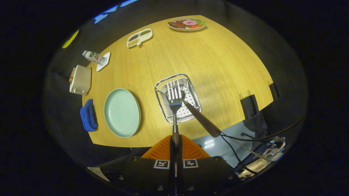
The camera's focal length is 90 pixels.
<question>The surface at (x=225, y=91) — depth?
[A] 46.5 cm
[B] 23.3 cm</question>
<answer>B</answer>
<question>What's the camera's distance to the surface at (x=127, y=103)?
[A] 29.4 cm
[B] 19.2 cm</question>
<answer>A</answer>
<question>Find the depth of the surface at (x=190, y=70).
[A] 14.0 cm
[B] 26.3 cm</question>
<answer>B</answer>
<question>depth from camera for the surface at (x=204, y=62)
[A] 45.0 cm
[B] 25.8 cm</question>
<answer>B</answer>
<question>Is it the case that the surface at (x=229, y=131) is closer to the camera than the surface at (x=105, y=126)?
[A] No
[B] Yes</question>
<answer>A</answer>
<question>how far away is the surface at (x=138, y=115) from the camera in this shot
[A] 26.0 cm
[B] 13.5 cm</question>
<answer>A</answer>
